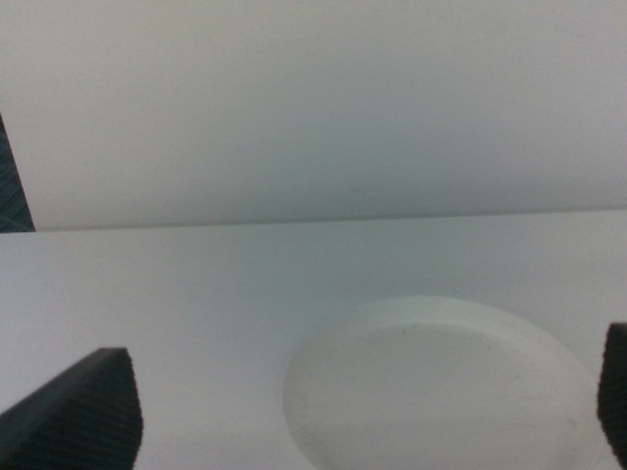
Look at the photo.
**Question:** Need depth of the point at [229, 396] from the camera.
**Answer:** Approximately 37.0 cm.

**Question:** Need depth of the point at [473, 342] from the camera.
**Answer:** Approximately 40.1 cm.

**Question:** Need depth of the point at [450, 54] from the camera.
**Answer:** Approximately 55.4 cm.

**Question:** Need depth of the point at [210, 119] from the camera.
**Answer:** Approximately 58.1 cm.

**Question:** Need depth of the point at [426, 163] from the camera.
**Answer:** Approximately 60.8 cm.

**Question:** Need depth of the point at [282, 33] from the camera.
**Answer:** Approximately 54.2 cm.

